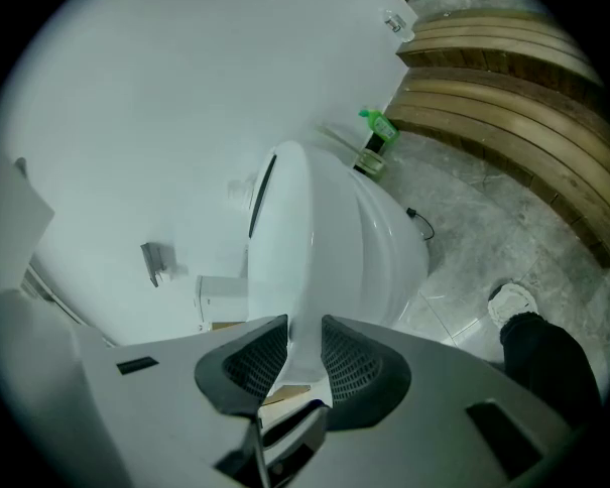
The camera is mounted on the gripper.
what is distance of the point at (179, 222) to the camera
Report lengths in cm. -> It's roughly 61.7 cm from the lens.
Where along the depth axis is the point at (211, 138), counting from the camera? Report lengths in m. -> The depth is 0.450 m.
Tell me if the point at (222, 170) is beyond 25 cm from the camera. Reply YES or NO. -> YES
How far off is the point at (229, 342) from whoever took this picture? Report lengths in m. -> That's 0.065 m.
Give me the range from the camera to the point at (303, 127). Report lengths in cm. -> Somewhere near 52.3 cm.
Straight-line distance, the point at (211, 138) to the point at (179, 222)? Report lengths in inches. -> approx 16.6 in
